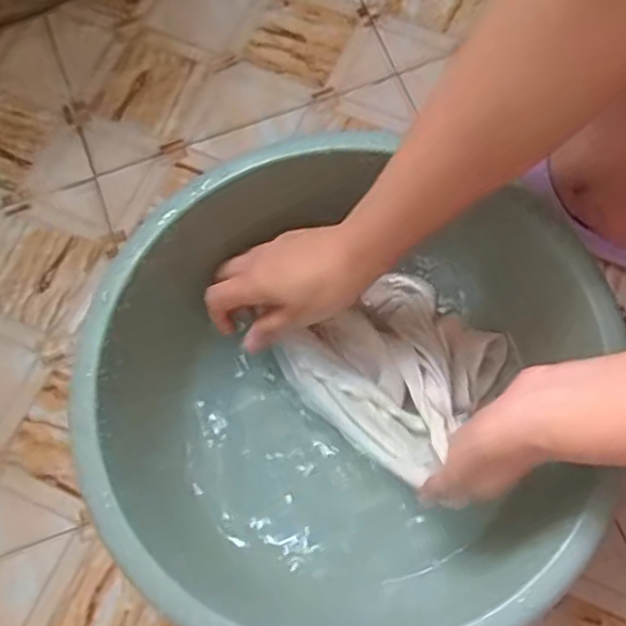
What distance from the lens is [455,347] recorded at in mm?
491

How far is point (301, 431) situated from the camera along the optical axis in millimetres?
485

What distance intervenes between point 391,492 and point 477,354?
12.6cm

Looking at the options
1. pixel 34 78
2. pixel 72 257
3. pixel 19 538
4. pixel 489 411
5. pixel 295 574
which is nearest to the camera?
pixel 489 411

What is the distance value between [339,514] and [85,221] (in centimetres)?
34.5

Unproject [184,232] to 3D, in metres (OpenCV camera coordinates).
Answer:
(-0.088, -0.055, 0.453)

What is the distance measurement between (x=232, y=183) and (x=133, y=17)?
1.050ft

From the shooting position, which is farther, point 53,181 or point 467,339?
point 53,181

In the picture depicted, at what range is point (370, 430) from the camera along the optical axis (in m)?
0.48

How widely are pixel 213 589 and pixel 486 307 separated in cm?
29.4

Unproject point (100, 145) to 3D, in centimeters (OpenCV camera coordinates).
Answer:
(-19.8, -15.5, 62.4)

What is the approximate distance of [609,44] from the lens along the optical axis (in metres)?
0.29

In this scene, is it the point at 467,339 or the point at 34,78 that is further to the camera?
the point at 34,78

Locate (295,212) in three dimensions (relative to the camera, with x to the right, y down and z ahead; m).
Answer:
(-0.012, -0.073, 0.476)

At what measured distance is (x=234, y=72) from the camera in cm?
64.0

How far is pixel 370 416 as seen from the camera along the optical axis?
1.573 feet

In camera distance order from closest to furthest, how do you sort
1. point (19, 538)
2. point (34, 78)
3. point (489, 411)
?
1. point (489, 411)
2. point (19, 538)
3. point (34, 78)

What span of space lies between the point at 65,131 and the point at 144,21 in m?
0.14

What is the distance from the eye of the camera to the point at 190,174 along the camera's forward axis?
59.5cm

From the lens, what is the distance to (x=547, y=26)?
0.970ft

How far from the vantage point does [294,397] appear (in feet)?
1.62

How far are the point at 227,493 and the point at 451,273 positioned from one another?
0.24 m

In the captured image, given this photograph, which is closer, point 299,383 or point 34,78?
point 299,383
